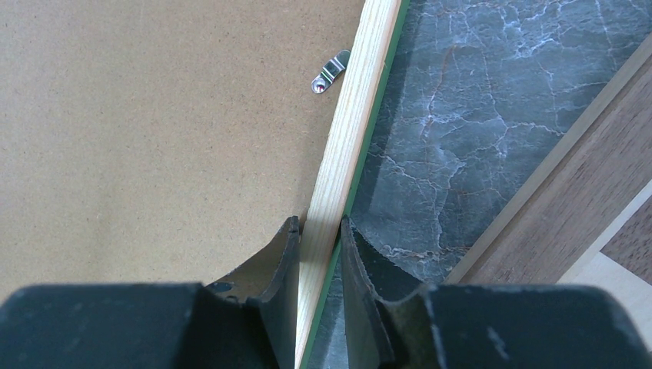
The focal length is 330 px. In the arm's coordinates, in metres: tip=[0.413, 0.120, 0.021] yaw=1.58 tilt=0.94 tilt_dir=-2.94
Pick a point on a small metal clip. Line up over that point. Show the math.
Small metal clip: pixel (334, 68)
Going straight down, the gripper lands at: (321, 223)
Error right in the picture ≈ 0.006 m
Error up in the picture ≈ 0.070 m
Picture right, in the arm's axes = (cos(yaw), sin(yaw)) = (cos(1.58), sin(1.58)) = (-0.009, 1.000)
Picture up, in the arm's axes = (-sin(yaw), cos(yaw)) = (-1.000, -0.009)
Move = error right × picture right + error up × picture up = 0.006 × (-0.009, 1.000) + 0.070 × (-1.000, -0.009) = (-0.070, 0.005) m
New position = tip + move = (0.413, 0.120) + (-0.070, 0.005) = (0.343, 0.125) m
Distance to move = √((-0.070)² + 0.005²) = 0.070 m
Lined up already (within 0.02 m)? 0.070 ≥ 0.02, so no
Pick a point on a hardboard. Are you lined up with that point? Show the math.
Hardboard: pixel (166, 118)
Going straight down, the gripper lands at: (321, 223)
Error right in the picture ≈ -0.086 m
Error up in the picture ≈ 0.054 m
Picture right, in the arm's axes = (cos(yaw), sin(yaw)) = (cos(1.58), sin(1.58)) = (-0.009, 1.000)
Picture up, in the arm's axes = (-sin(yaw), cos(yaw)) = (-1.000, -0.009)
Move = error right × picture right + error up × picture up = -0.086 × (-0.009, 1.000) + 0.054 × (-1.000, -0.009) = (-0.053, -0.086) m
New position = tip + move = (0.413, 0.120) + (-0.053, -0.086) = (0.360, 0.034) m
Distance to move = √((-0.053)² + (-0.086)²) = 0.101 m
Lined up (within 0.02 m)? 0.101 ≥ 0.02, so no
